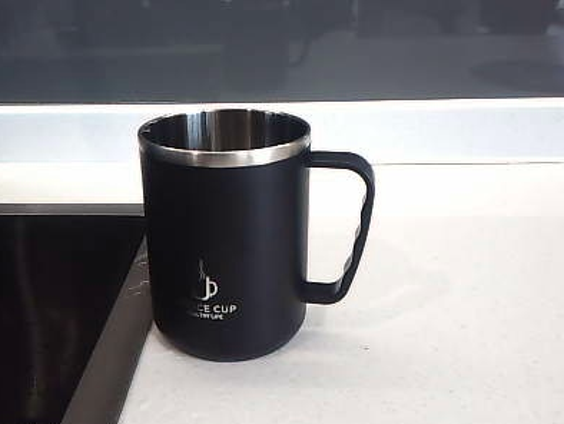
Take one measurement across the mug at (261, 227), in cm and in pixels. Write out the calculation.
Physical size ~ 12.2 cm
Opposite edges: (252, 111), (271, 351)
Size in the image = sqrt((271 - 252)**2 + (351 - 111)**2) = 241 px
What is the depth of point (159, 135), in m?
0.324
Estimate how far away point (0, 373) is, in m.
0.547
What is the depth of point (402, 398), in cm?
29.4
